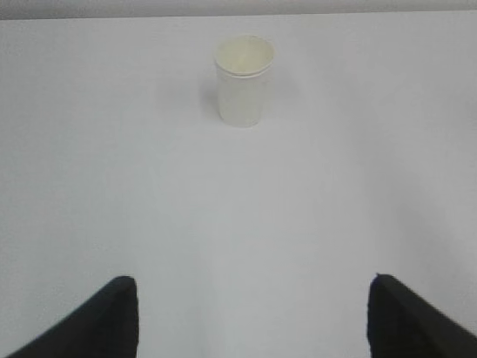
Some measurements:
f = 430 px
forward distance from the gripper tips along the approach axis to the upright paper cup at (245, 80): 37.5 centimetres.
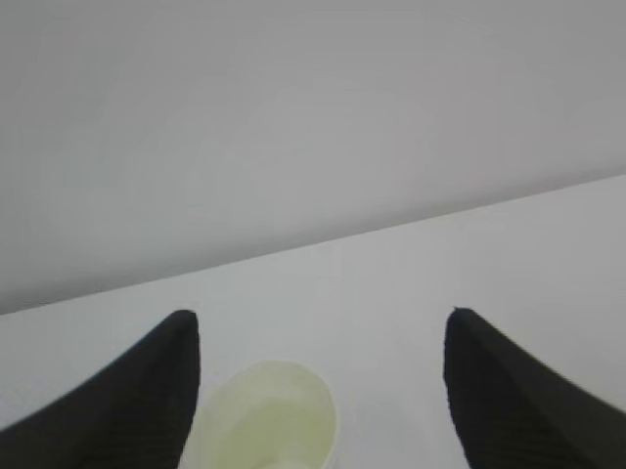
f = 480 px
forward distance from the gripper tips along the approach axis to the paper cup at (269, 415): 9.5 centimetres.
